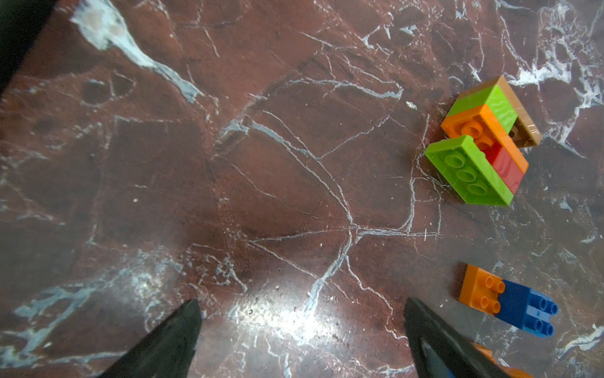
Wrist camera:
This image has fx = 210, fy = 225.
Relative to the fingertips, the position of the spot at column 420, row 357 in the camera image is lower.
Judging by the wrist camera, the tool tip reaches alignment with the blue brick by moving down.
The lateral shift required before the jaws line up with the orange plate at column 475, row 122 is 0.131 m right.
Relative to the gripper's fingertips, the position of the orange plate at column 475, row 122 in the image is higher.
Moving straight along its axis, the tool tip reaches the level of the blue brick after 0.048 m.
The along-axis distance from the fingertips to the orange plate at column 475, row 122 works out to 0.101 m.
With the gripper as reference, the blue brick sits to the right.
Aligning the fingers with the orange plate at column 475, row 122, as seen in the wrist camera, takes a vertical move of 0.058 m up.
